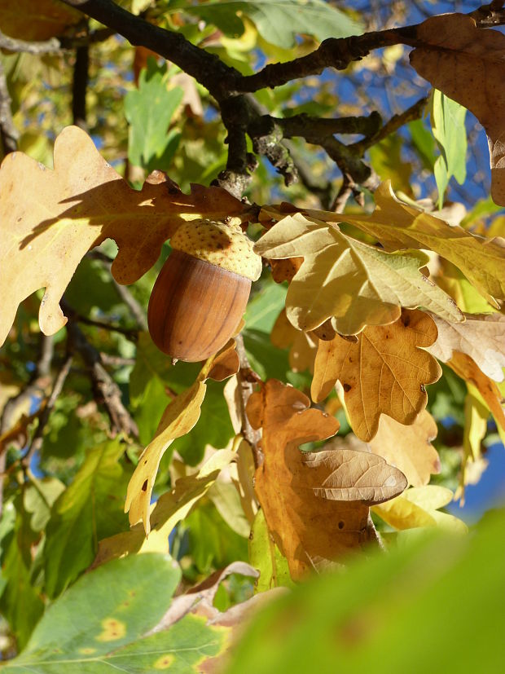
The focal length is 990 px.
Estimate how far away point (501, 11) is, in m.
0.192
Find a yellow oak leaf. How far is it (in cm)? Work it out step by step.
Position in the image: (349, 279)
Opposite edges: (256, 248), (461, 314)
Apparent span = √((461 − 256)² + (314 − 248)²) = 215 px
Physical span ≈ 3.8 cm
Distance from the camera = focal length × physical span / apparent span = 990 × 3.8 / 215 = 17.5 cm
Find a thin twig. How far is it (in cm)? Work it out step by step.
Position in the image: (244, 396)
Opposite edges: (239, 334), (256, 466)
Apparent span = √((256 − 239)² + (466 − 334)²) = 133 px
Physical span ≈ 3.0 cm
Distance from the camera = focal length × physical span / apparent span = 990 × 3.0 / 133 = 22.3 cm
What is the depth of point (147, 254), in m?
0.203
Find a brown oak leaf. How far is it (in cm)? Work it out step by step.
Position in the image: (313, 481)
Opposite edges: (270, 381), (344, 554)
Apparent span = √((344 − 270)² + (554 − 381)²) = 188 px
Physical span ≈ 3.8 cm
Distance from the camera = focal length × physical span / apparent span = 990 × 3.8 / 188 = 20.0 cm
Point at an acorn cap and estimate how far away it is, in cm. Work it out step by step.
Position in the image: (218, 246)
Opposite edges: (177, 229), (261, 264)
Apparent span = √((261 − 177)² + (264 − 229)²) = 91 px
Physical span ≈ 1.8 cm
Distance from the camera = focal length × physical span / apparent span = 990 × 1.8 / 91 = 19.6 cm
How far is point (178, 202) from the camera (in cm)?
19.9
